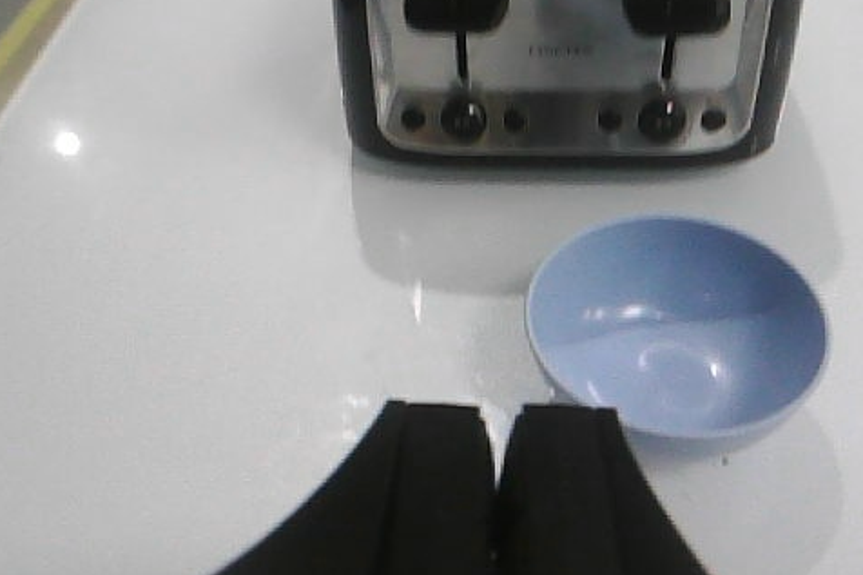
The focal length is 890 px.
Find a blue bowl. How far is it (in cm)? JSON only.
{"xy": [668, 320], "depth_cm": 45.9}
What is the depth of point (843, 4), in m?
0.69
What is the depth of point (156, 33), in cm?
68.2
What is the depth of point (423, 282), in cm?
49.5
